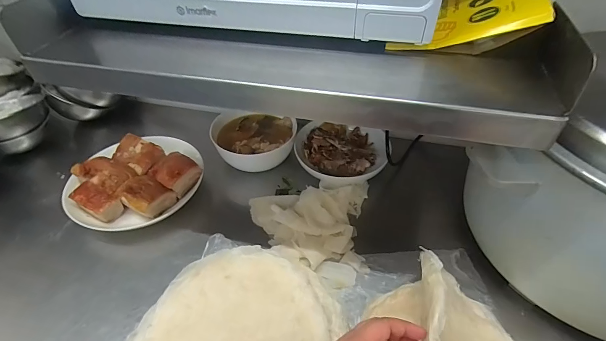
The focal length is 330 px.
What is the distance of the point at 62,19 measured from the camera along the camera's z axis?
405mm

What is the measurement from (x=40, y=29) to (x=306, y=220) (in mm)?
459

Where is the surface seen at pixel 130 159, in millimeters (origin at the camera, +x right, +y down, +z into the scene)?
(-352, -23, 671)

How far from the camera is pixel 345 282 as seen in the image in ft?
1.750

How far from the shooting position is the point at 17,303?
518 mm

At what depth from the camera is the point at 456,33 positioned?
1.142 ft

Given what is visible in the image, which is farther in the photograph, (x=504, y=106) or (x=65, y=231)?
(x=65, y=231)

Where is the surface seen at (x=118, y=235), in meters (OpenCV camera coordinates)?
(-0.347, 0.123, 0.617)

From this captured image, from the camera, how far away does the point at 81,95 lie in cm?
78.5

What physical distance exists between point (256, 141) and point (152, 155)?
220 mm

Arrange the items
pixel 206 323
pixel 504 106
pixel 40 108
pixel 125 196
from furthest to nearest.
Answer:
1. pixel 40 108
2. pixel 125 196
3. pixel 206 323
4. pixel 504 106

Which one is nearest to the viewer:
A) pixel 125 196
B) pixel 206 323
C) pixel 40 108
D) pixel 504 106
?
pixel 504 106

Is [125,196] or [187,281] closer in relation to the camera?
[187,281]

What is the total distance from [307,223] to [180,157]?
29.6 centimetres

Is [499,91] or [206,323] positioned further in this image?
[206,323]

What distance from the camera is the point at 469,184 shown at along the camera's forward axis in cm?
56.4

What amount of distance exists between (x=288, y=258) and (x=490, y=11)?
17.17 inches

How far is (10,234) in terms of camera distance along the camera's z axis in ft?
2.046

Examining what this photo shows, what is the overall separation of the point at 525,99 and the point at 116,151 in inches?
27.66

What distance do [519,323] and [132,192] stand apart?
66.6 cm

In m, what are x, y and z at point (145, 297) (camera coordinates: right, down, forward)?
(-0.259, 0.208, 0.539)

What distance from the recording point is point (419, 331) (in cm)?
34.2

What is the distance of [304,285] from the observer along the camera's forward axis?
0.505 m
